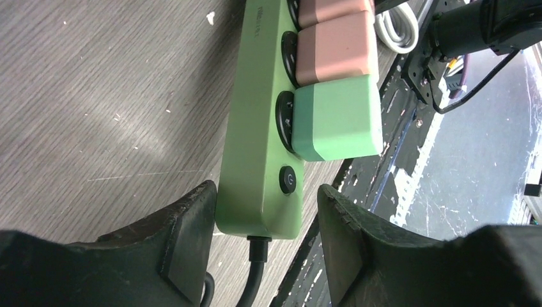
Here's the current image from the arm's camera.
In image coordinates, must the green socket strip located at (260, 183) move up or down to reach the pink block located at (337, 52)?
Up.
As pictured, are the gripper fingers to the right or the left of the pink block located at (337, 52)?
Left.
